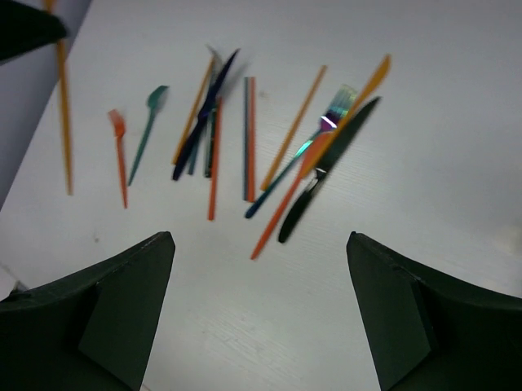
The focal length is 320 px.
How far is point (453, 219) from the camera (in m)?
0.335
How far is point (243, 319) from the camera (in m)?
0.400
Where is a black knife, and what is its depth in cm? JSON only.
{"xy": [325, 170], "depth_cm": 39.8}
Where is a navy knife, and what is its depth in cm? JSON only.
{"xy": [205, 114], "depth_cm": 47.5}
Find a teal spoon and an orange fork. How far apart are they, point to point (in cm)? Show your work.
Teal spoon: pixel (146, 130), depth ≈ 53.0 cm
Orange fork: pixel (119, 154), depth ≈ 54.3 cm
Gap across the image ≈ 6.3 cm
Depth gap = 54.3 - 53.0 = 1.3 cm
Total distance = sqrt(gap across the image^2 + depth gap^2) = sqrt(6.3^2 + 1.3^2) = 6.4 cm
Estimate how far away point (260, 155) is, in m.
0.439
